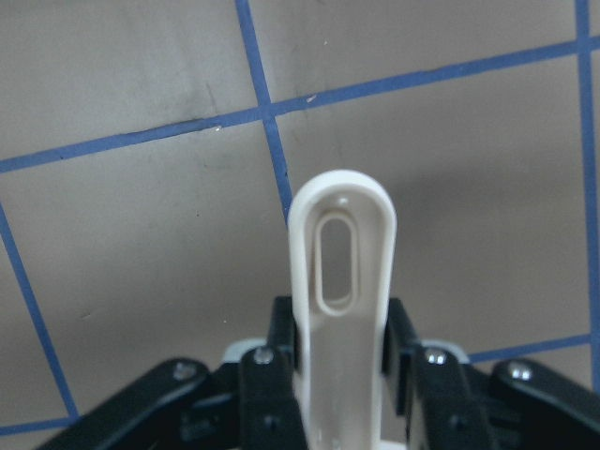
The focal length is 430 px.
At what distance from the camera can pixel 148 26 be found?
0.33 meters

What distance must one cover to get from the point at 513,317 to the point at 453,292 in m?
0.06

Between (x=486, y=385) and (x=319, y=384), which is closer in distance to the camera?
(x=486, y=385)

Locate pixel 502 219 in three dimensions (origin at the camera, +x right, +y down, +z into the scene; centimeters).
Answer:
(15.7, -0.3, 34.5)

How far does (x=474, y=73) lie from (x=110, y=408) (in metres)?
0.33

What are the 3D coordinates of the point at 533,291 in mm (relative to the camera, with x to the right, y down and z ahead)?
(191, 56, 360)

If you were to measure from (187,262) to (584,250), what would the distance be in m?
0.33

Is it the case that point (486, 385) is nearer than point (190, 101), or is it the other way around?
point (486, 385)

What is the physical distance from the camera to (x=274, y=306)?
0.15m

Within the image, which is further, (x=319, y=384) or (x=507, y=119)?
(x=507, y=119)

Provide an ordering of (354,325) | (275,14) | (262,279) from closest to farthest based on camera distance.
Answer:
(354,325)
(275,14)
(262,279)

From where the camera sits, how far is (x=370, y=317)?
154mm

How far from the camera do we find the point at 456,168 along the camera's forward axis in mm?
335

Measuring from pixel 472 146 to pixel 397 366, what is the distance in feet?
0.83

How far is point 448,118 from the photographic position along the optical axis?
1.083ft

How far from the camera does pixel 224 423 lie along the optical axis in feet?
0.36

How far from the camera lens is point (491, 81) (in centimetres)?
32.6

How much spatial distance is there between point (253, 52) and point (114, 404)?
0.29 meters

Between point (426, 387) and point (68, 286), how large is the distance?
363 millimetres

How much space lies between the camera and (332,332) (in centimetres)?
16.4

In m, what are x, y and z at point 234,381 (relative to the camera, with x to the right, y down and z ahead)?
(-0.018, 0.040, 0.112)

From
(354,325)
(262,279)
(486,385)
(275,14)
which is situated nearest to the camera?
(486,385)

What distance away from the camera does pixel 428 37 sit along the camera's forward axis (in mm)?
316
